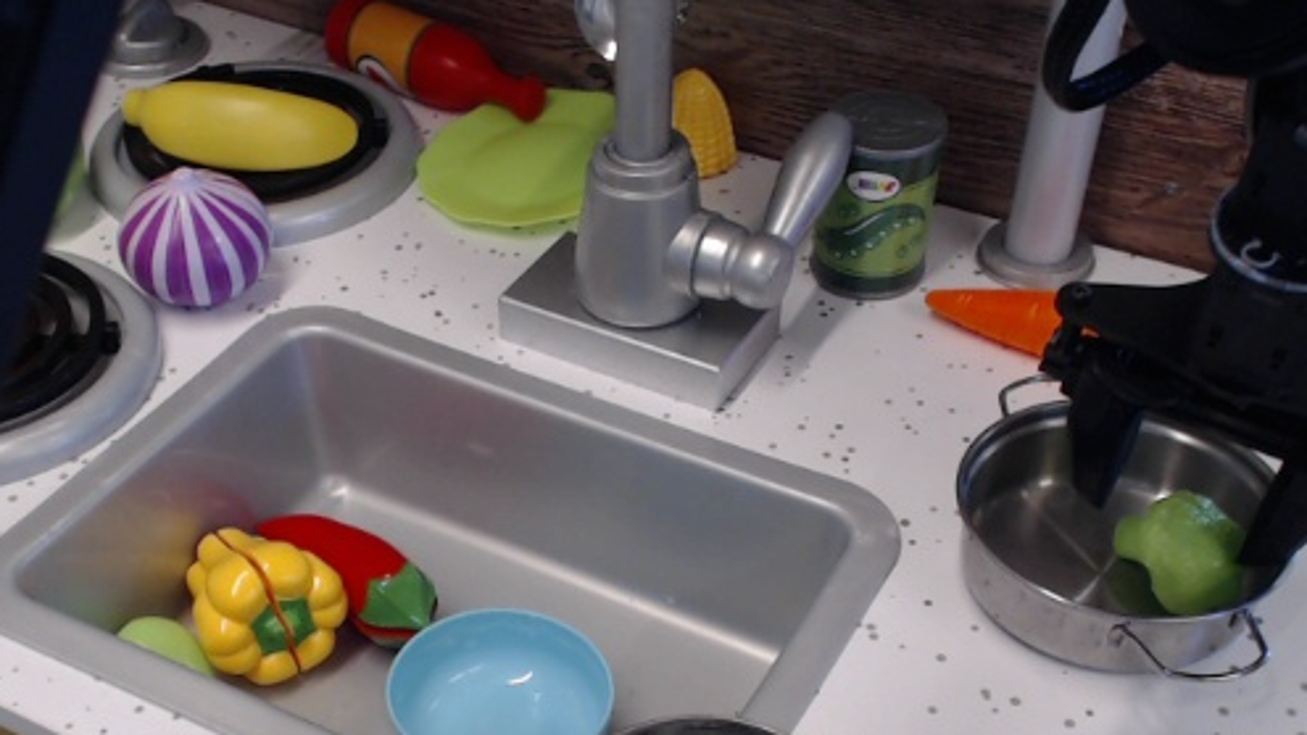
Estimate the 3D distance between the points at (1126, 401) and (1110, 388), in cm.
0.8
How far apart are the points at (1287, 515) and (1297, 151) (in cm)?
11.5
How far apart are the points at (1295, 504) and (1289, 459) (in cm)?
1.3
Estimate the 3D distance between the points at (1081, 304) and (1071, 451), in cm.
4.9
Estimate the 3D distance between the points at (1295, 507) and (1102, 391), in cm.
6.1
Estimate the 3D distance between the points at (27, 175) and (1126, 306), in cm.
35.7
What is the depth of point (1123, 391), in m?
0.447
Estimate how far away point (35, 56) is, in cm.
13.8
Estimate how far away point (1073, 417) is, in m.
0.460
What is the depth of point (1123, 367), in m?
0.450
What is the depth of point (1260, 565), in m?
0.466
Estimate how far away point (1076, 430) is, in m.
0.464
